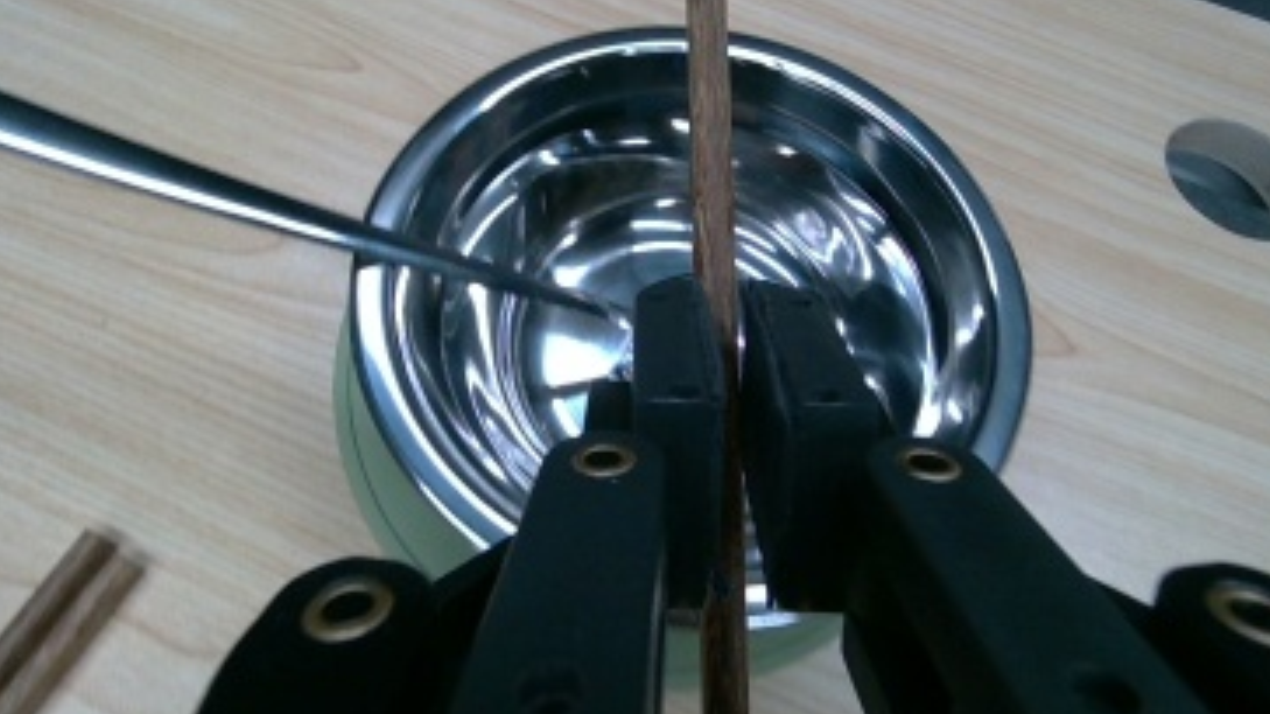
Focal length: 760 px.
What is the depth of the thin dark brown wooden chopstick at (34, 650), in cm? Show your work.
Real size ≈ 1.5 cm
Opposite edges: (5, 627), (62, 673)
Apparent size = √((62 - 5)² + (673 - 627)²) = 73 px
Depth = focal length · real size / apparent size = 760 · 1.5 / 73 = 15.6 cm
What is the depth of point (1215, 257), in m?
0.232
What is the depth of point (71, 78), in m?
0.228
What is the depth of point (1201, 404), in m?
0.209
